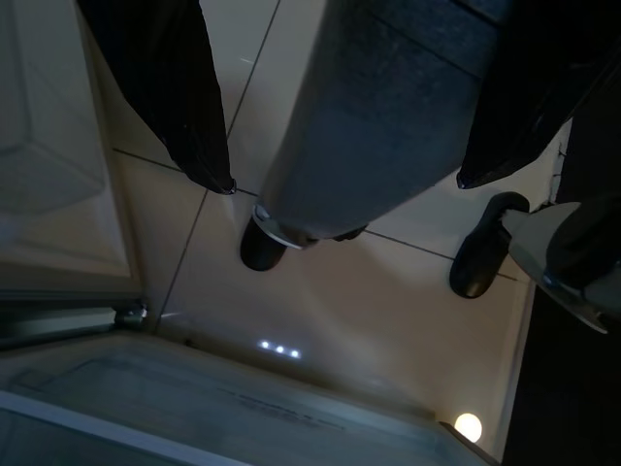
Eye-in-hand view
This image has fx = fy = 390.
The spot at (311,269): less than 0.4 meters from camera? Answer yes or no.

no

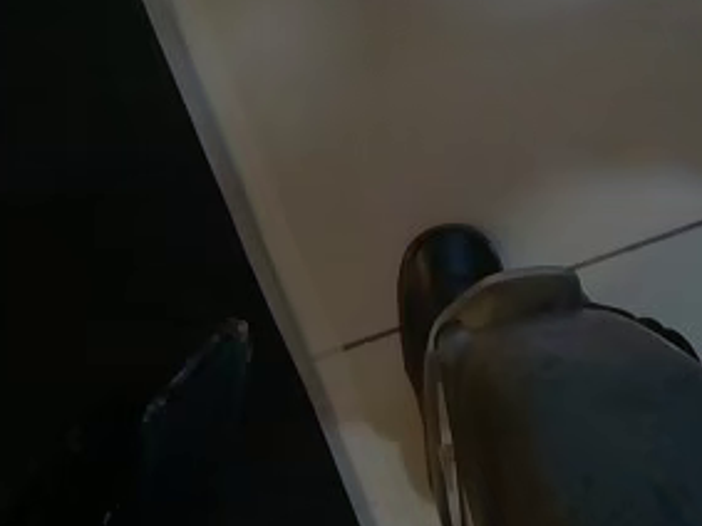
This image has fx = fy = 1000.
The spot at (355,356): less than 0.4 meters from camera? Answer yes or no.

no

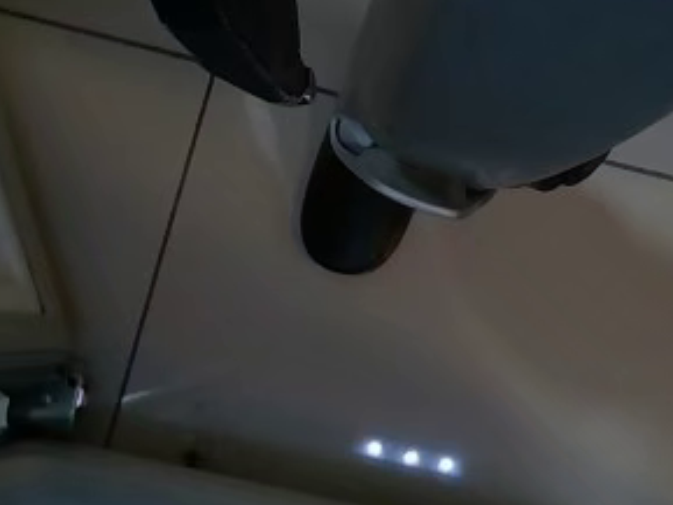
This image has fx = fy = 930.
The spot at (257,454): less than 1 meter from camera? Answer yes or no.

yes

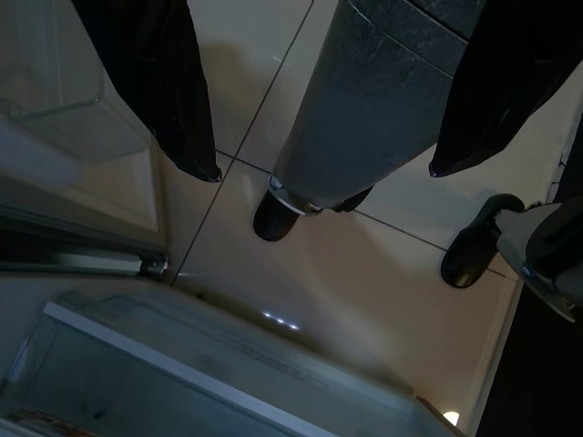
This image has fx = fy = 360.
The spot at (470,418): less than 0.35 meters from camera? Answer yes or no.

no

